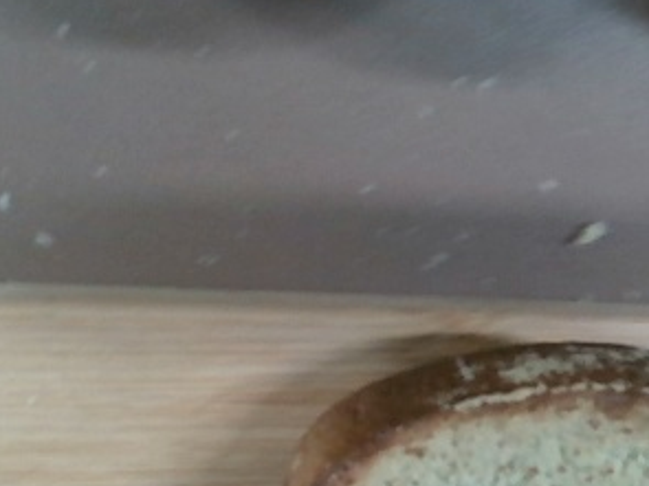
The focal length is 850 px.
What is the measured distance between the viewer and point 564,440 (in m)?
0.142

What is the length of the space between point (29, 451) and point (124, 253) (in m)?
0.041

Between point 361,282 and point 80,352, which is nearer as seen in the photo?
point 80,352

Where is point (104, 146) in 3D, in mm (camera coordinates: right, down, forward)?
(-41, -18, 166)

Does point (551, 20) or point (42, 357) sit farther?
point (551, 20)

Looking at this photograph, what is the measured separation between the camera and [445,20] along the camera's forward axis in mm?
177

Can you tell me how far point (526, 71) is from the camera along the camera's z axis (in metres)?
0.182

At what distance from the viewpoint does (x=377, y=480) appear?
14.0cm

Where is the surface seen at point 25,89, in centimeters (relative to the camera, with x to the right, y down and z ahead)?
(-5.3, -2.7, 16.2)

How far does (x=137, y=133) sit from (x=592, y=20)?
9.8cm

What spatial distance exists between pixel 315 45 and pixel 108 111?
41mm

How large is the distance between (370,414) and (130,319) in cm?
4.7

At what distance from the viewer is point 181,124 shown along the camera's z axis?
168 millimetres

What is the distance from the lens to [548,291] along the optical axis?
193 mm

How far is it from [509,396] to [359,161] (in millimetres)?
62

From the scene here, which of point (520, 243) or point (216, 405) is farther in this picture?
point (520, 243)

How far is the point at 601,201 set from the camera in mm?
191

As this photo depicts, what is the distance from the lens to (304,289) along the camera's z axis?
7.07 inches

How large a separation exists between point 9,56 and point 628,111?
127mm

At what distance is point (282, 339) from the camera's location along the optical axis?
16.5 centimetres

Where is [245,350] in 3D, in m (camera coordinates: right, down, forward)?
(-0.015, 0.021, 0.164)
